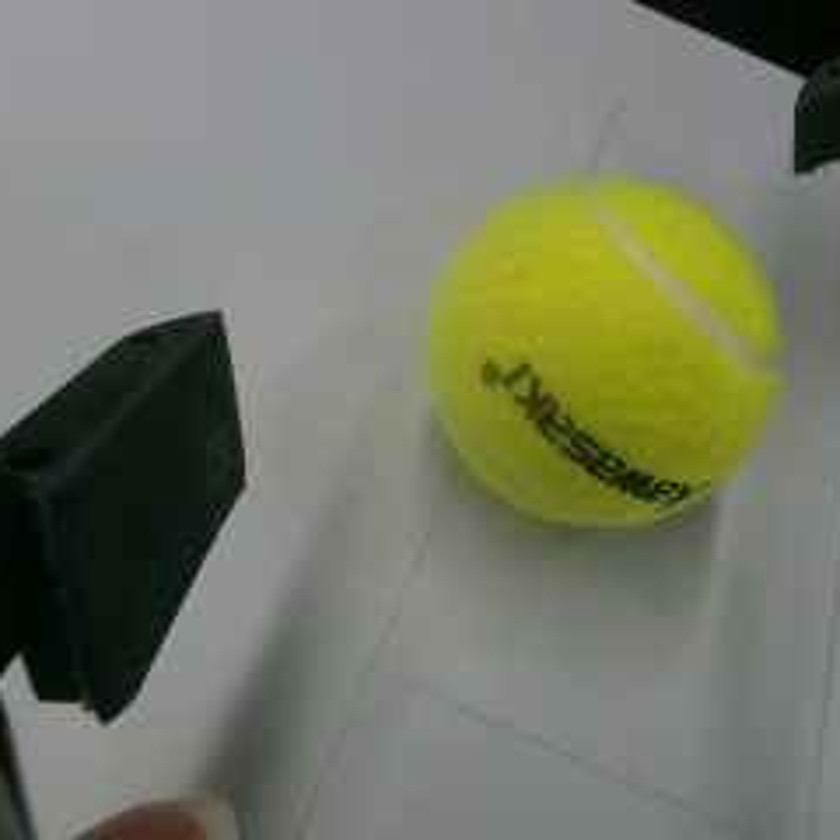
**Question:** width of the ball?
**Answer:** About 6.1 centimetres.

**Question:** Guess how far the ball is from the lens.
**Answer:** About 11.8 centimetres.

